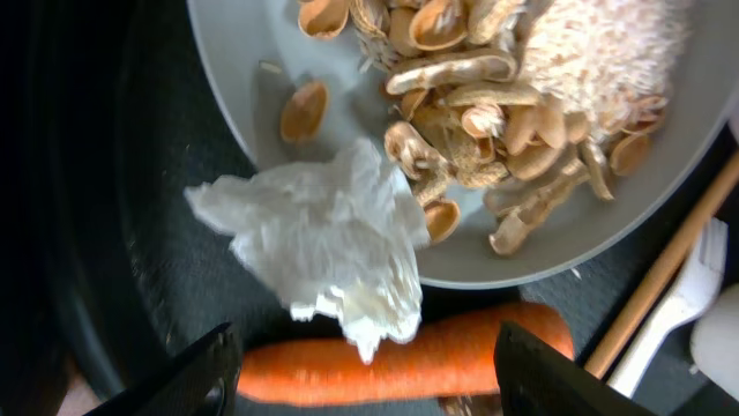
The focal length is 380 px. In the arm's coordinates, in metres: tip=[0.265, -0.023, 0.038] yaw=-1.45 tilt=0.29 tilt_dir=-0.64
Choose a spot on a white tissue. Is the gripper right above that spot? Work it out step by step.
White tissue: at (318, 247)
Spot straight below the gripper: (361, 326)
Offset right in the picture ≈ -0.011 m
Offset up in the picture ≈ 0.024 m
Picture right, in the arm's axes = (cos(yaw), sin(yaw)) = (cos(-1.45), sin(-1.45)) = (0.121, -0.993)
Picture up, in the arm's axes = (-sin(yaw), cos(yaw)) = (0.993, 0.121)
Move = offset right × picture right + offset up × picture up = -0.011 × (0.121, -0.993) + 0.024 × (0.993, 0.121) = (0.023, 0.014) m
Target = tip + move = (0.265, -0.023) + (0.023, 0.014) = (0.288, -0.009) m
Length of the move = √(0.023² + 0.014²) = 0.027 m
Lined up (within 0.02 m)? 0.027 ≥ 0.02, so no
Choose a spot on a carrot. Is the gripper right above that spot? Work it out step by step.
Carrot: at (398, 364)
Spot straight below the gripper: (361, 326)
Offset right in the picture ≈ 0.018 m
Offset up in the picture ≈ -0.031 m
Picture right, in the arm's axes = (cos(yaw), sin(yaw)) = (cos(-1.45), sin(-1.45)) = (0.121, -0.993)
Picture up, in the arm's axes = (-sin(yaw), cos(yaw)) = (0.993, 0.121)
Move = offset right × picture right + offset up × picture up = 0.018 × (0.121, -0.993) + (-0.031) × (0.993, 0.121) = (-0.029, -0.022) m
Target = tip + move = (0.265, -0.023) + (-0.029, -0.022) = (0.236, -0.045) m
Length of the move = √((-0.029)² + (-0.022)²) = 0.036 m
Lined up (within 0.02 m)? 0.036 ≥ 0.02, so no
